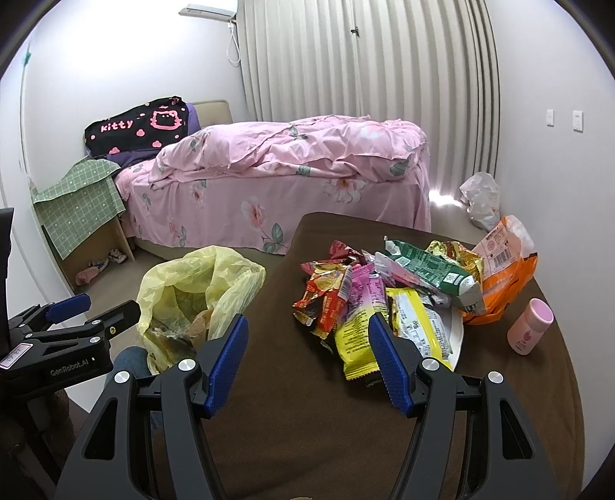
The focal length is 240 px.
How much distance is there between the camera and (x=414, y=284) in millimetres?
269

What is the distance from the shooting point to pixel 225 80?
205.3 centimetres

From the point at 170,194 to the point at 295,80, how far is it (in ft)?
6.473

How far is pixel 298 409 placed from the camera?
190 mm

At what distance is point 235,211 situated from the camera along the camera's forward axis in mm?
786

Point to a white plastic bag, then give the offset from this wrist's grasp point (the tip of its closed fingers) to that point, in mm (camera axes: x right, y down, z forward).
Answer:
(482, 200), offset (1296, -469, 1258)

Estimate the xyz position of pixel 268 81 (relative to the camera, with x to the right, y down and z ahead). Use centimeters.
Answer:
(-44.5, -198.5, 209.6)

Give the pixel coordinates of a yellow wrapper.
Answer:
(358, 342)

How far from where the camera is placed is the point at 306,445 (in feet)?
0.525

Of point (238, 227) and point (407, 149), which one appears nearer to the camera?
point (407, 149)

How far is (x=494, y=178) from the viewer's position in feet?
5.200

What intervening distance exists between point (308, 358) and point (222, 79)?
2.951 meters

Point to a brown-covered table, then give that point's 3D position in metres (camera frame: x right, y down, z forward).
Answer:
(300, 385), at (-0.008, 0.126, 0.213)

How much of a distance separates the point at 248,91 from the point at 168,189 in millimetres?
2174

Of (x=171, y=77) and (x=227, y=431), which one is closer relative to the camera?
(x=227, y=431)

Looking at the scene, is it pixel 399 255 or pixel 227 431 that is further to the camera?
pixel 399 255

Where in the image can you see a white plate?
(457, 335)

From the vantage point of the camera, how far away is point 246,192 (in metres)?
0.714

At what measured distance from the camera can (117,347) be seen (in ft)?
2.668

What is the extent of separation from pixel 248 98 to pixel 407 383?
3.099 m

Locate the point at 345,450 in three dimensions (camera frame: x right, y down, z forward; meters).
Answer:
(0.032, 0.167, 0.155)

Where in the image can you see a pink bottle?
[528, 327]
